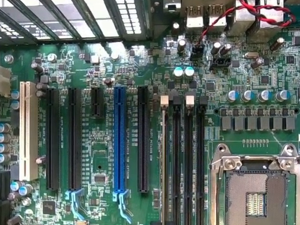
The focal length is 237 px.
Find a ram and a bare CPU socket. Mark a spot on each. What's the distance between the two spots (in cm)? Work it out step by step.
Ram: pixel (162, 172), depth ≈ 20.6 cm
Bare CPU socket: pixel (256, 199), depth ≈ 20.0 cm
Difference in the image plane ≈ 8.2 cm
Depth difference = 20.6 − 20.0 = 0.6 cm
Straight-line distance = √(difference in the image plane² + depth difference²) = √(8.2² + 0.6²) = 8.2 cm
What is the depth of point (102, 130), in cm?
21.3
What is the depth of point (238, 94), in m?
0.202
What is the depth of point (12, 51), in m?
0.219
